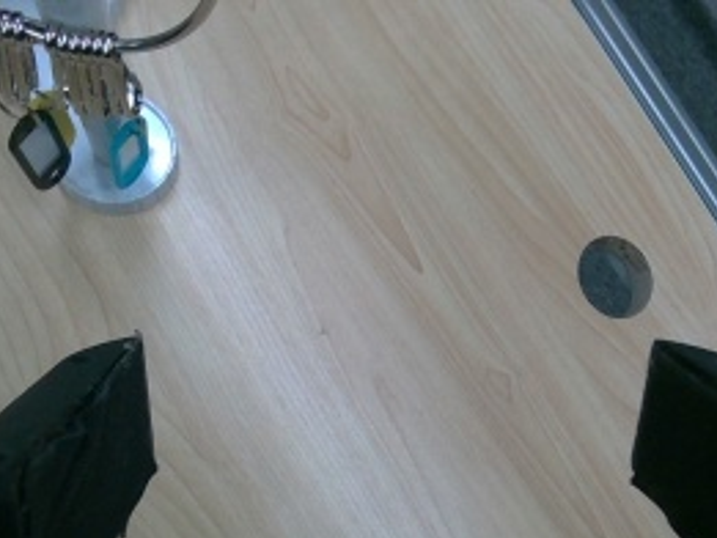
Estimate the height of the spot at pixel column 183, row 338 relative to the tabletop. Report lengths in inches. 0.0 inches
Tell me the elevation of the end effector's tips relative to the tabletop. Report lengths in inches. 7.3 inches
